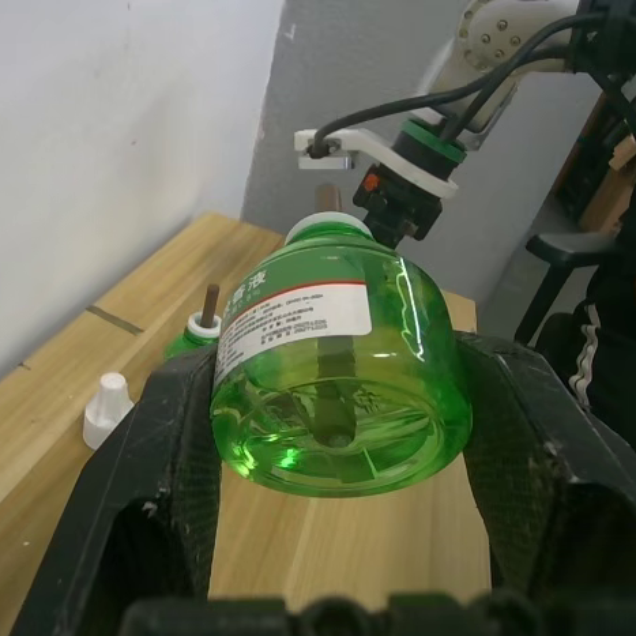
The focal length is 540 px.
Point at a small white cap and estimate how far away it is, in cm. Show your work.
Location: (109, 405)
Edges: (89, 445), (124, 378)
Size in pixels = sqrt((124 - 89)^2 + (445 - 378)^2) = 76 px
Actual size ≈ 4.0 cm
Distance = focal length * actual size / size in pixels = 540 * 4.0 / 76 = 28.4 cm
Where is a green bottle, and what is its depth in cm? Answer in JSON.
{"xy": [339, 402], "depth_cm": 8.1}
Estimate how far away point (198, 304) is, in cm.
41.5
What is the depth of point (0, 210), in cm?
28.2
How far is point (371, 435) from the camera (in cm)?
8.8
